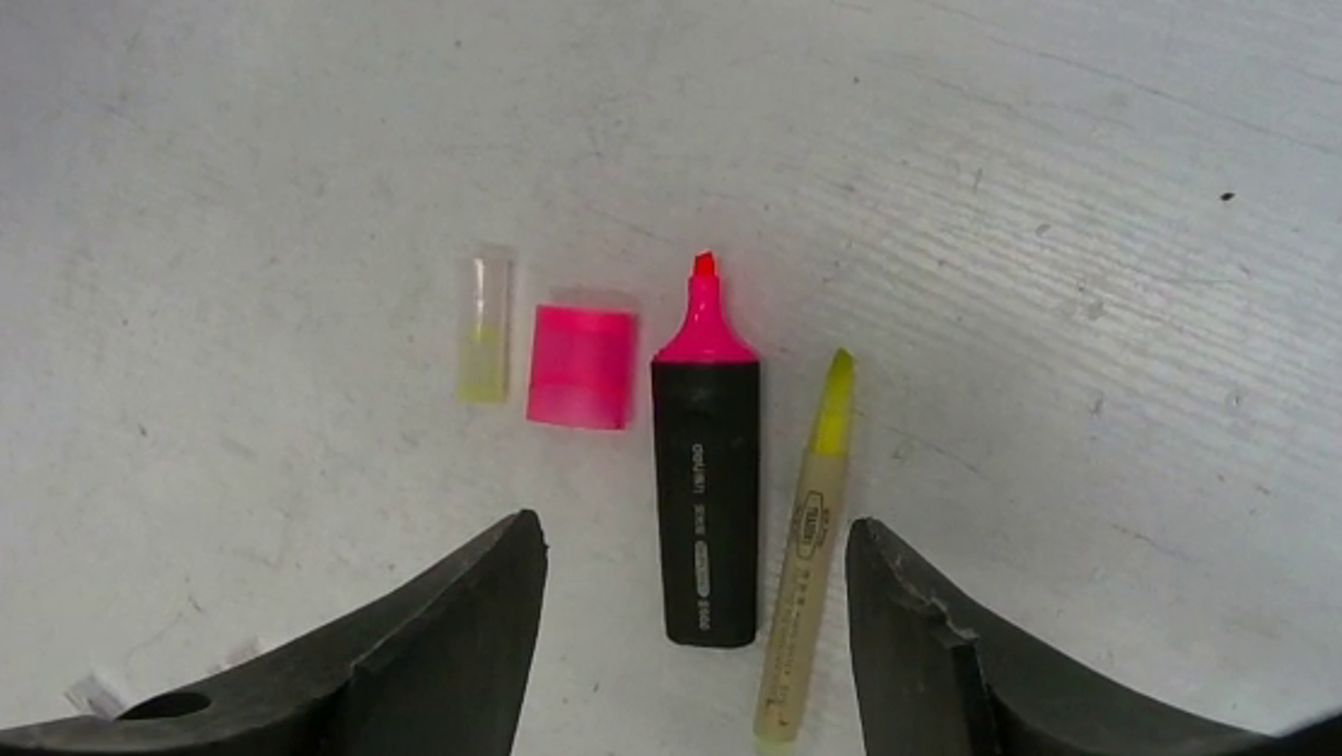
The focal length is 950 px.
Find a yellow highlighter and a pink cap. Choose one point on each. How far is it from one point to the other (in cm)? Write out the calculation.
Yellow highlighter: at (819, 489), depth ≈ 23.3 cm
Pink cap: at (582, 349), depth ≈ 24.1 cm
Gap across the image ≈ 6.9 cm
Depth gap = 24.1 - 23.3 = 0.8 cm
Distance = √(gap across the image² + depth gap²) = √(6.9² + 0.8²) = 6.9 cm
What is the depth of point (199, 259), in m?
0.285
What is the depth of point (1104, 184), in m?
0.218
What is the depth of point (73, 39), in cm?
28.9
